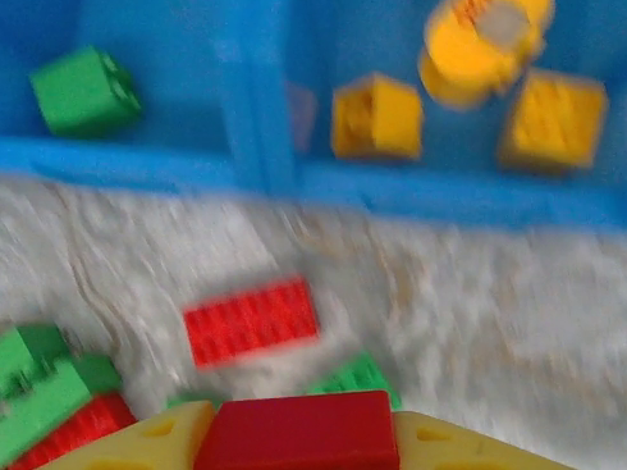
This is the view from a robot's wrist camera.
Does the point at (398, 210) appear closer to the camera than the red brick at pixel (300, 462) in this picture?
no

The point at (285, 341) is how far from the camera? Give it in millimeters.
241 millimetres

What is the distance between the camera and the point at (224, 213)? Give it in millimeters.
271 millimetres

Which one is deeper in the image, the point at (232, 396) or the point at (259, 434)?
the point at (232, 396)

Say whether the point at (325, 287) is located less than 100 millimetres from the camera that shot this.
no

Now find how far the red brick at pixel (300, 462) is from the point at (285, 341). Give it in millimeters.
177 millimetres

